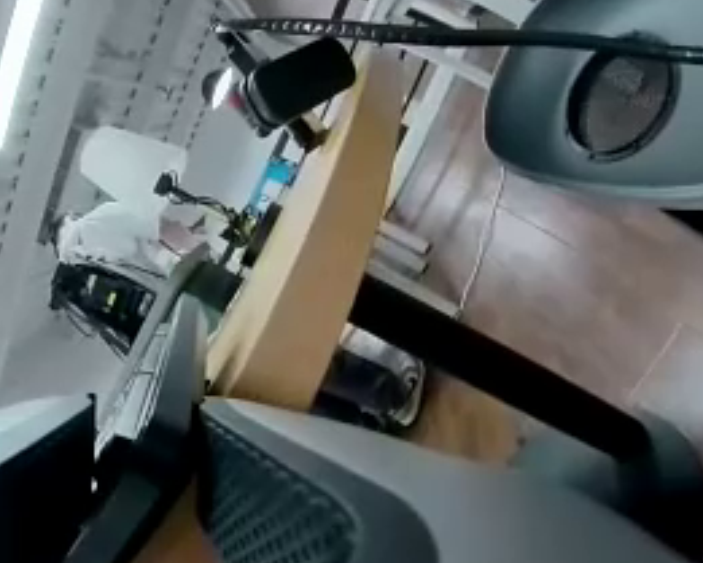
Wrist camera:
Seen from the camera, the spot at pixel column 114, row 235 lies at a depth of 1.2 m.
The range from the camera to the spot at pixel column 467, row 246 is 1.9 m.
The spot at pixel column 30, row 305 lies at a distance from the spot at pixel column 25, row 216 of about 1.5 m.
